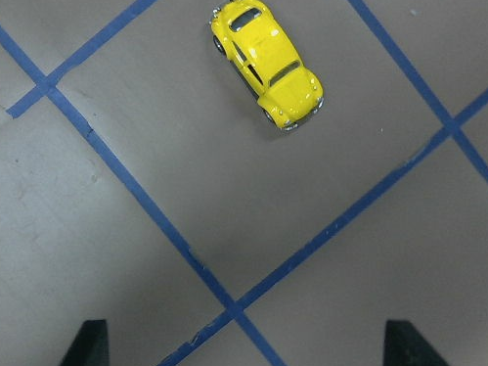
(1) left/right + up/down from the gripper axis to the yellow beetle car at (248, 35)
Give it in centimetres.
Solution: 1.9 centimetres to the right / 13.9 centimetres up.
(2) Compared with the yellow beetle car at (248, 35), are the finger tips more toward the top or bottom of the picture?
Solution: Bottom.
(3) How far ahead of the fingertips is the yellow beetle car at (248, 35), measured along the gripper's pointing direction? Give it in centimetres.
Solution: Roughly 19.8 centimetres.
